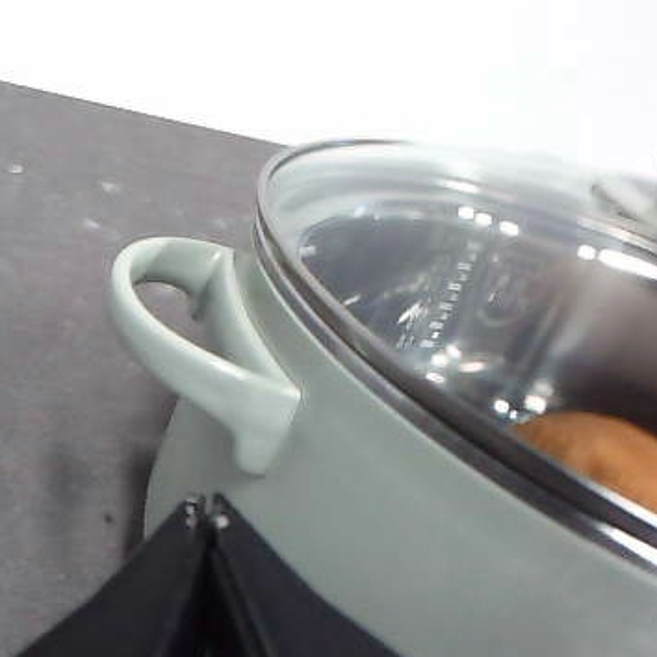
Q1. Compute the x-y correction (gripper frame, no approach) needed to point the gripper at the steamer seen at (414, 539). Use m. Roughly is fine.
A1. 0.04 m right and 0.02 m down

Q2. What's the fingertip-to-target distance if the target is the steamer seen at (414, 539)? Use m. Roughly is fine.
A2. 0.06 m

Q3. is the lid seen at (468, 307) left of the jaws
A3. Nope

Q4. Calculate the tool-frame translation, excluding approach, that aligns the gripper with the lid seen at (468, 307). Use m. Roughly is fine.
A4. 0.11 m right and 0.03 m down

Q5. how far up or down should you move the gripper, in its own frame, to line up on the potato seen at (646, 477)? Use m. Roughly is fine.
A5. 0.06 m down

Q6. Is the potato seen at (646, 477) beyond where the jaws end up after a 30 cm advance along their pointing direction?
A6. Nope

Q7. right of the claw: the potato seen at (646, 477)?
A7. Yep

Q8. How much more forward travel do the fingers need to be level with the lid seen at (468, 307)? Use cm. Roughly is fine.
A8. 23 cm

